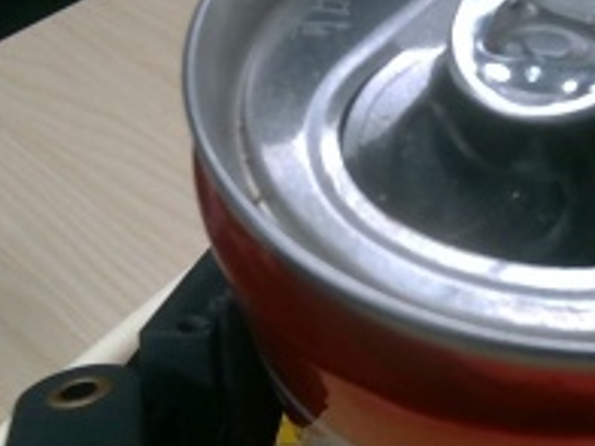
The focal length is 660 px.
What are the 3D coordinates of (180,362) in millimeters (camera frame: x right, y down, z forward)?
(-12, 15, 74)

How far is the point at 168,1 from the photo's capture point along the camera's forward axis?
1.678ft

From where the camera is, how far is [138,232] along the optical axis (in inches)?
14.93

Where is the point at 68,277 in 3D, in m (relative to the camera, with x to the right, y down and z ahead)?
(-0.116, 0.028, 0.369)

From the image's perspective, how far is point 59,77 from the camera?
0.472 meters

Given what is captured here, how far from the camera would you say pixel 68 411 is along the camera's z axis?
0.068m

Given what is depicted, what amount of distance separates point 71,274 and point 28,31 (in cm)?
22.7

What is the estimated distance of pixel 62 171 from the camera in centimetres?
41.7

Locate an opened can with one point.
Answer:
[538,223]

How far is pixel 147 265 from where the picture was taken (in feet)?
1.198

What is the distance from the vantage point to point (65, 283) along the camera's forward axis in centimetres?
36.7

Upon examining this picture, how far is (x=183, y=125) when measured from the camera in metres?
0.427

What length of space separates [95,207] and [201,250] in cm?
7.3

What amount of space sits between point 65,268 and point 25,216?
0.048 meters
